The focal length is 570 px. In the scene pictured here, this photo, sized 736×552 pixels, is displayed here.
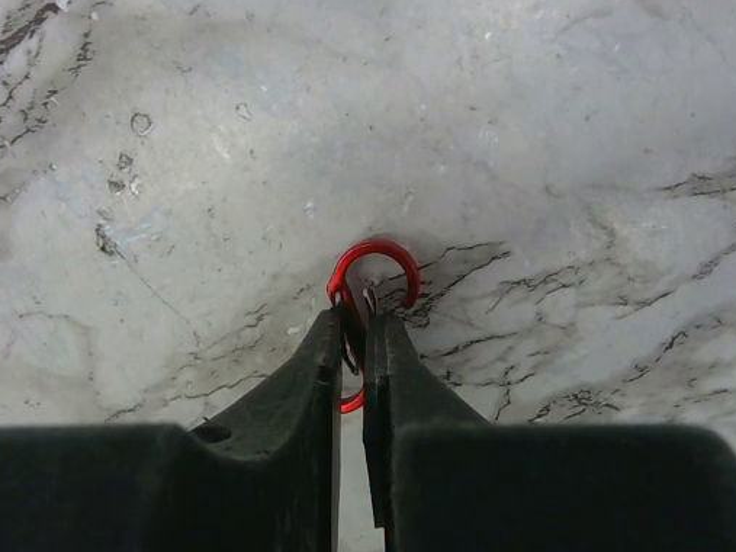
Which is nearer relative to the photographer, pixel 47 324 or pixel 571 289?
pixel 571 289

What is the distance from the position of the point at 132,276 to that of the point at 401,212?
79 mm

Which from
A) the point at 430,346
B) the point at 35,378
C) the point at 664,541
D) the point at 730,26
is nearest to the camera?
the point at 664,541

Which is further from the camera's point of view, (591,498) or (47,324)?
(47,324)

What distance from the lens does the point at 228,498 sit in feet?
0.127

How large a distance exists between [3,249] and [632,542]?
18.4 cm

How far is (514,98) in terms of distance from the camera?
135 mm

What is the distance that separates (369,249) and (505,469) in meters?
0.120

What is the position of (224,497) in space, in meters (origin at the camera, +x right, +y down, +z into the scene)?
(-0.009, 0.014, 0.038)

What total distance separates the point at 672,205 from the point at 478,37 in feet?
0.206

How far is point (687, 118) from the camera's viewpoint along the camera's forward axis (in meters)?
0.131

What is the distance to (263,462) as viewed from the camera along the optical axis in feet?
0.139

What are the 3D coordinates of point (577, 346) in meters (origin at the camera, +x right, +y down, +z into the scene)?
(0.056, 0.019, 0.151)

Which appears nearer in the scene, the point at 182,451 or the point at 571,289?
the point at 182,451

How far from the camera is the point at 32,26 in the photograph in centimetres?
14.7

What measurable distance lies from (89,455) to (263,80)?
0.408ft

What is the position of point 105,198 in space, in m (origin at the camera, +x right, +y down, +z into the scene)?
(-0.072, -0.021, 0.158)

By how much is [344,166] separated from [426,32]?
1.49 inches

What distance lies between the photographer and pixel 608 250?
143 millimetres

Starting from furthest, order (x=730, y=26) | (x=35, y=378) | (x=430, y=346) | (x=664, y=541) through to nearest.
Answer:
(x=35, y=378) → (x=430, y=346) → (x=730, y=26) → (x=664, y=541)

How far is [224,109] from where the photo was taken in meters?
0.146

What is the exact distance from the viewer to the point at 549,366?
15.4cm

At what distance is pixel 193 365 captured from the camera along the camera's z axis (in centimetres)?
17.0
